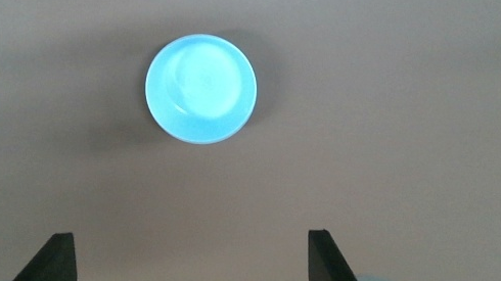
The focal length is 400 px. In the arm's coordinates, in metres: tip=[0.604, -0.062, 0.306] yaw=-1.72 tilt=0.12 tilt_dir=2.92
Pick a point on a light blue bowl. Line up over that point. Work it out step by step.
Light blue bowl: at (200, 89)
Spot straight below the gripper: (208, 84)
Error right in the image ~ -0.009 m
Error up in the image ~ -0.006 m
Image right, in the arm's axes = (cos(yaw), sin(yaw)) = (cos(-1.72), sin(-1.72)) = (-0.149, -0.989)
Image up, in the arm's axes = (-sin(yaw), cos(yaw)) = (0.989, -0.149)
Move = error right * image right + error up * image up = -0.009 * (-0.149, -0.989) + (-0.006) * (0.989, -0.149) = (-0.005, 0.010) m
Target = tip + move = (0.604, -0.062) + (-0.005, 0.010) = (0.599, -0.052) m
Length of the move = sqrt((-0.005)**2 + 0.010**2) = 0.011 m
Lined up before the move (within 0.02 m)? 0.011 < 0.02, so yes
